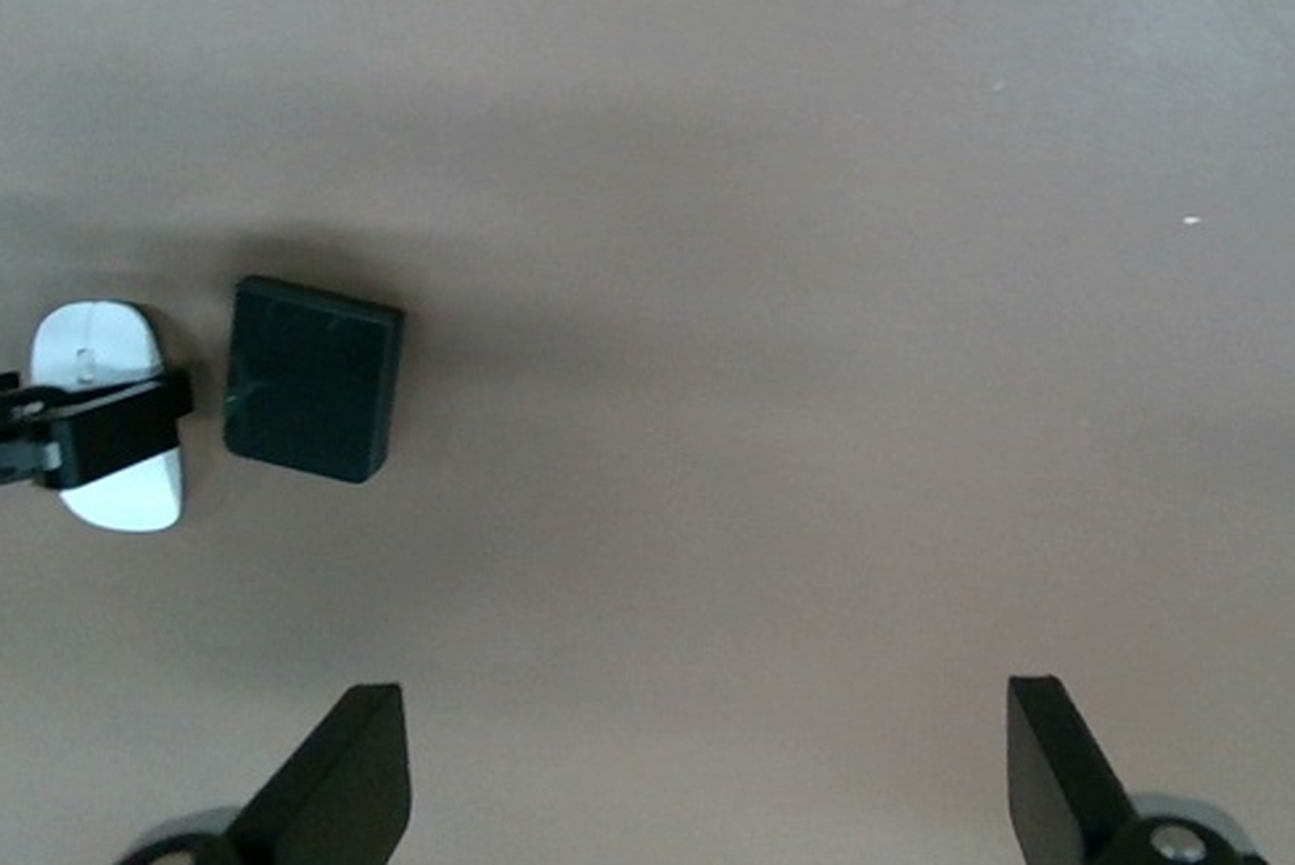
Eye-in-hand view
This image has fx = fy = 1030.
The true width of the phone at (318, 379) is 74 mm.
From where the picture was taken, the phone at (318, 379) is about 451 mm away.
